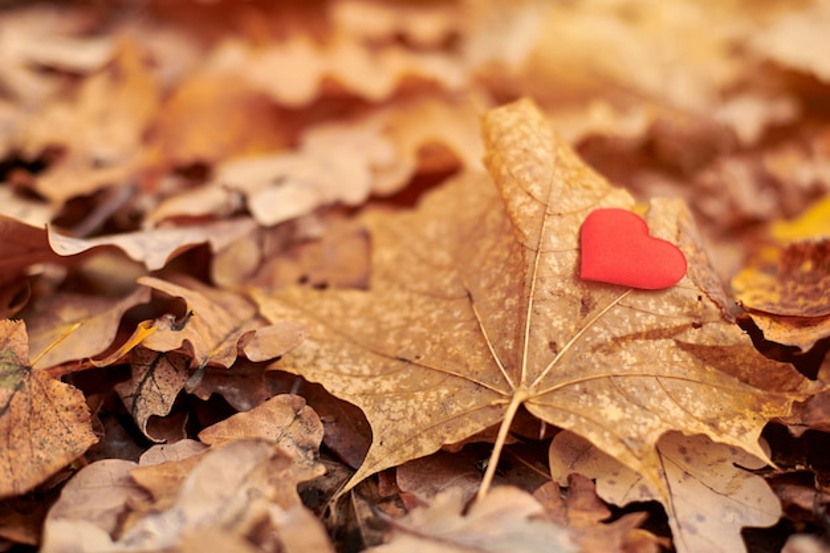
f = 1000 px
Grasp planning: width of the leaf stem at (500, 442)? In millimeters, please.
I'd put it at 2 millimeters.
Tell me how long the red heart is, end to end. In millimeters, please.
around 30 millimeters
